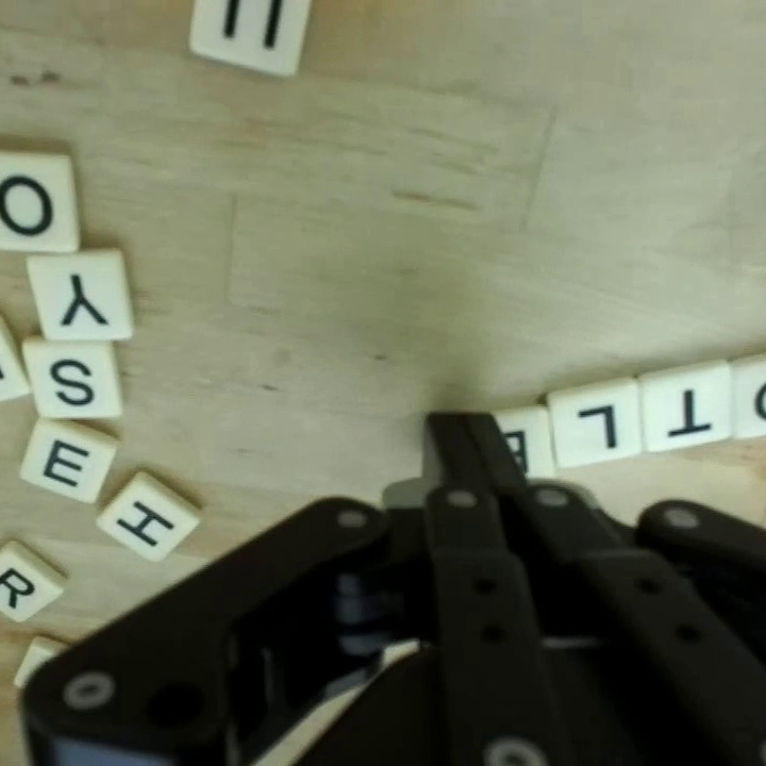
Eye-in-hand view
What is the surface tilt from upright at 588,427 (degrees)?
around 87 deg
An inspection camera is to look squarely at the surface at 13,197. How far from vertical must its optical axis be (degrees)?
around 1 deg
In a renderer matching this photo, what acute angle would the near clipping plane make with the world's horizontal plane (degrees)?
around 30 deg
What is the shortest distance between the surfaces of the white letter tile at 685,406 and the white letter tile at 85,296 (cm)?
around 10.5 cm
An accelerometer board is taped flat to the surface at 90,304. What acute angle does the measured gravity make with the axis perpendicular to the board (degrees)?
around 1 deg
